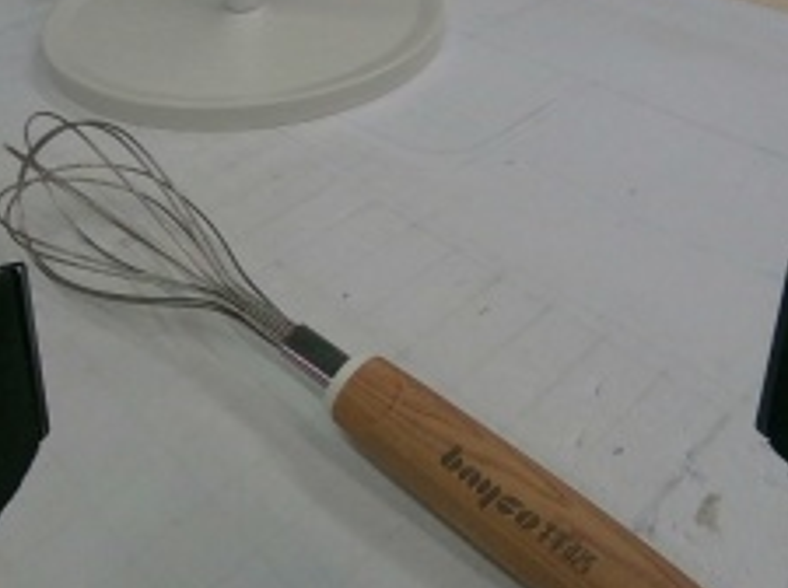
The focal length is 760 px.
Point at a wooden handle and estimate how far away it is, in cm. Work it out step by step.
Location: (527, 519)
Opposite edges: (528, 585), (590, 505)
Size in pixels = √((590 - 528)² + (585 - 505)²) = 101 px
Physical size ≈ 2.2 cm
Distance from the camera = focal length × physical size / size in pixels = 760 × 2.2 / 101 = 16.6 cm
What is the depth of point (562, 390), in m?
0.22
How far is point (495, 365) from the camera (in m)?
0.22
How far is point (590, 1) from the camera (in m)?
0.41
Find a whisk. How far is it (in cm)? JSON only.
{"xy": [92, 211], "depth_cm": 29.0}
